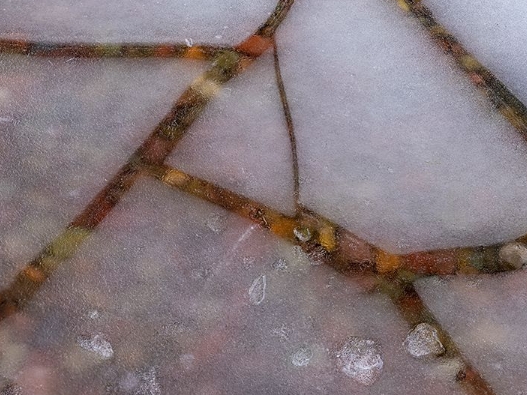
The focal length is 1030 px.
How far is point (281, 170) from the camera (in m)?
1.297
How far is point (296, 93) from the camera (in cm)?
137.0
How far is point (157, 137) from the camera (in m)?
1.331
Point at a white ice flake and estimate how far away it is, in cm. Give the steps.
Position in the image: (360, 360)
Opposite edges: (345, 342), (375, 380)
Apparent span = sqrt((375 - 345)**2 + (380 - 342)**2) = 48 px
Physical span ~ 5.5 cm
Depth = focal length * physical span / apparent span = 1030 * 5.5 / 48 = 118.0 cm
